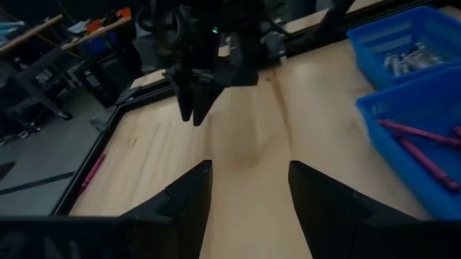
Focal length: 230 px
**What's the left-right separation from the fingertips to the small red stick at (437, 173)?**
18.9cm to the right

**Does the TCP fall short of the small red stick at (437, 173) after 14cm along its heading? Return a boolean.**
false

